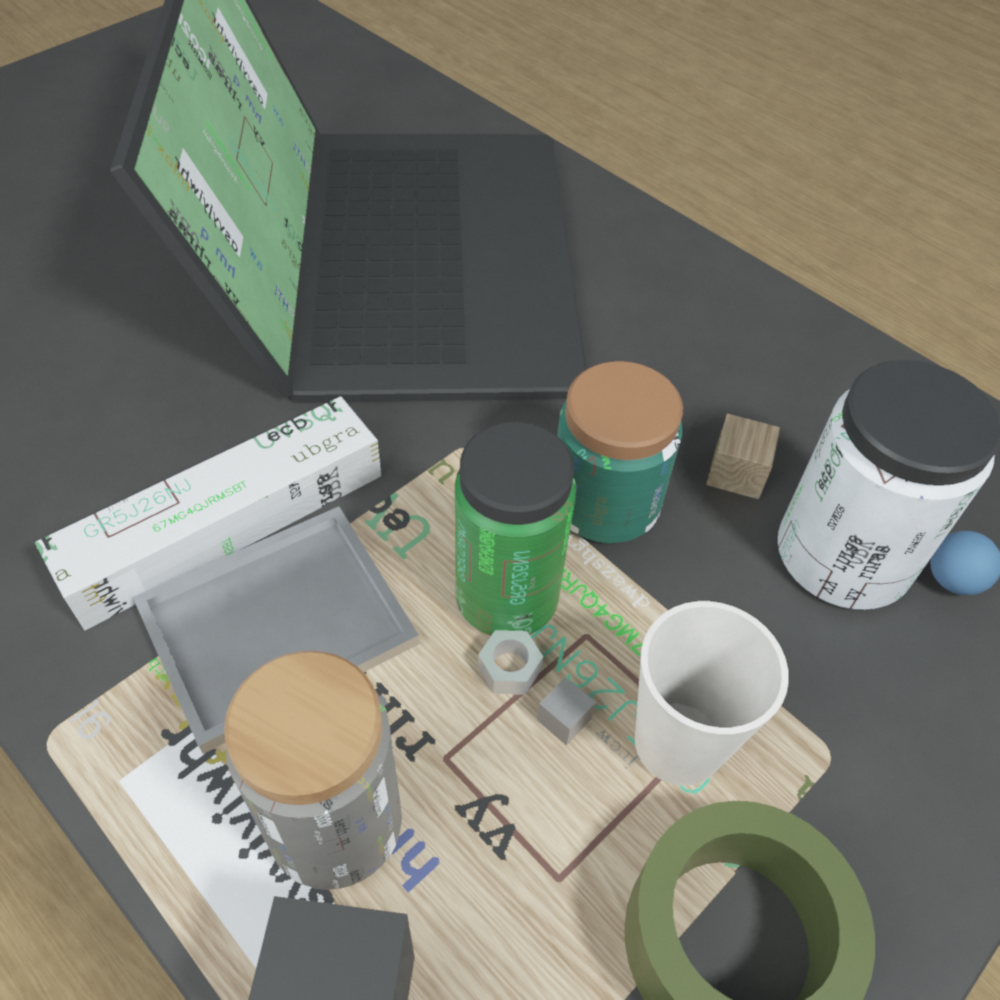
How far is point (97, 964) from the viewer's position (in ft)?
4.055

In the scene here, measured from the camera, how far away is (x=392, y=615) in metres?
0.579

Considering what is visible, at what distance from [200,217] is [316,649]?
277mm

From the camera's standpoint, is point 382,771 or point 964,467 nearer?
point 382,771

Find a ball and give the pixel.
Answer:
[966,563]

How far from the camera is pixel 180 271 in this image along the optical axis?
76.6 centimetres

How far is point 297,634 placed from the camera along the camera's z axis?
57.2 cm

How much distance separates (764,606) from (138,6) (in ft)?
9.156

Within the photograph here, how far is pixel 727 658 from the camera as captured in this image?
0.509 meters

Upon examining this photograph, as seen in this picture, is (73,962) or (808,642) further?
(73,962)

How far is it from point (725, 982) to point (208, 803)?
27.8 cm

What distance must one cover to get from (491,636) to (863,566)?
0.219m

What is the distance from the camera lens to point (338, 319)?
28.41 inches

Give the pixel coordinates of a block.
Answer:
(743,456)

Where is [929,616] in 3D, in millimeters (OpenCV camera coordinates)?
(266, 72, 598)

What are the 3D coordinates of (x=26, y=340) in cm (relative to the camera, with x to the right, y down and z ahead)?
(-35.0, -11.8, 71.5)

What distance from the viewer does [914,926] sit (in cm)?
48.8

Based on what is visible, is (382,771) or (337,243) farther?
(337,243)

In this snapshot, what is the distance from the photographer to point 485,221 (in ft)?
2.615
